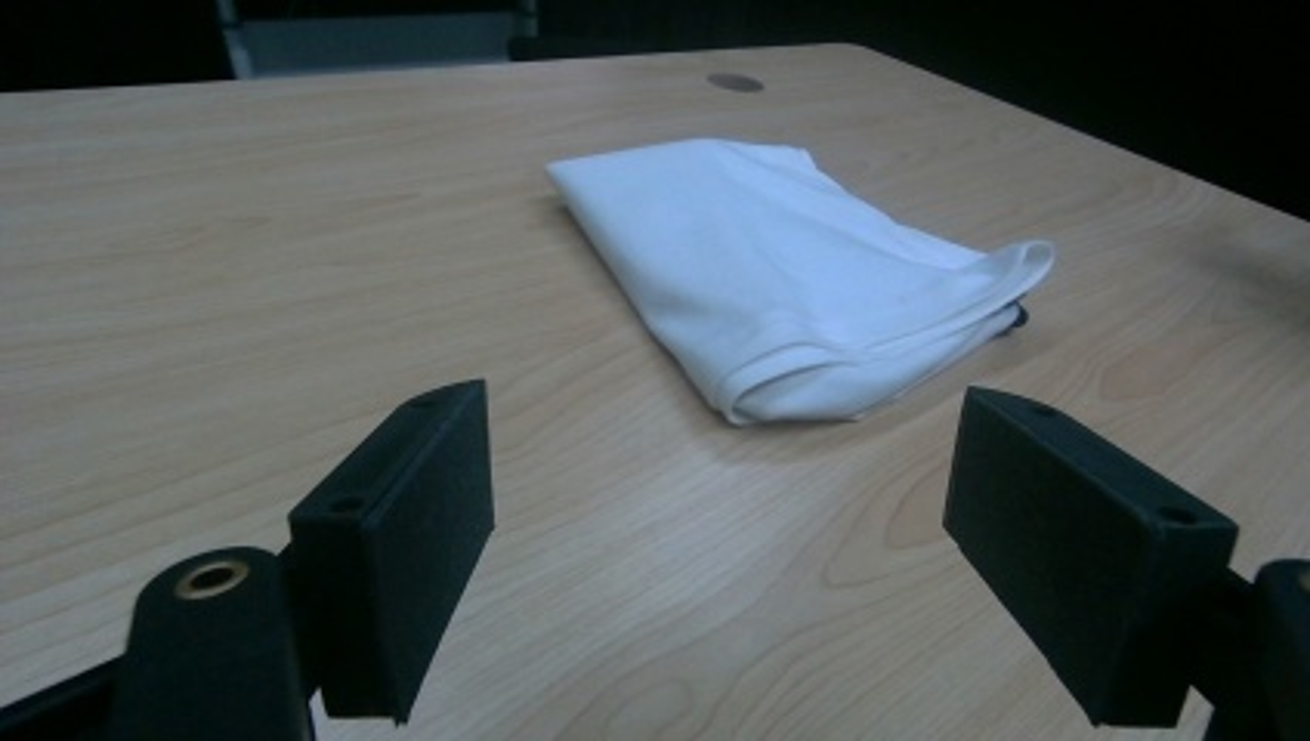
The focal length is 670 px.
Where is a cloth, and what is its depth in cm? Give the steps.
Position in the image: (789, 270)
Opposite edges: (568, 210), (955, 357)
Span in the image = √((955 - 568)² + (357 - 210)²) = 414 px
True span ≈ 18.6 cm
Depth = focal length × true span / span in the image = 670 × 18.6 / 414 = 30.1 cm
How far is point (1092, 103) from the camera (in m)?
0.684
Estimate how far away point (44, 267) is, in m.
0.263
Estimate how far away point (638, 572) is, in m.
0.192
